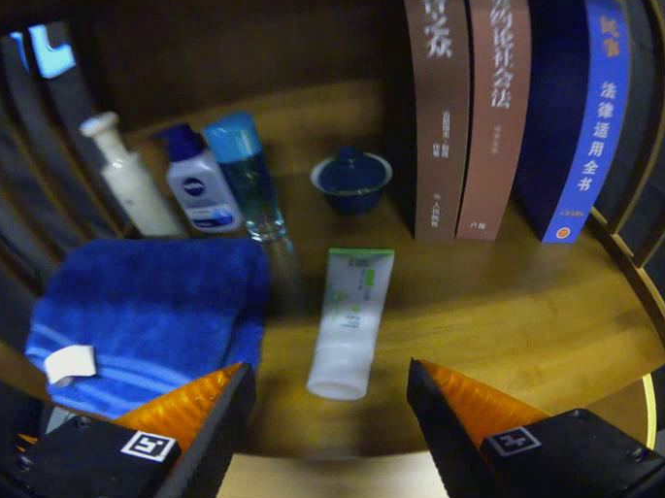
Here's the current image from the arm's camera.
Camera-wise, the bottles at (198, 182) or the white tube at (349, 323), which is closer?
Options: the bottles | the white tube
the white tube
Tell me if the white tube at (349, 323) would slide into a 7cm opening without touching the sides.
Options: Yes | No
Yes
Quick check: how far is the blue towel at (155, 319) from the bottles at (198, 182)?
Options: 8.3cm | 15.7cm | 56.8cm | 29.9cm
15.7cm
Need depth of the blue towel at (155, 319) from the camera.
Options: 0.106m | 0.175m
0.175m
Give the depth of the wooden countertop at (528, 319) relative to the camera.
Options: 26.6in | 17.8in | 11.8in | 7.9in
7.9in
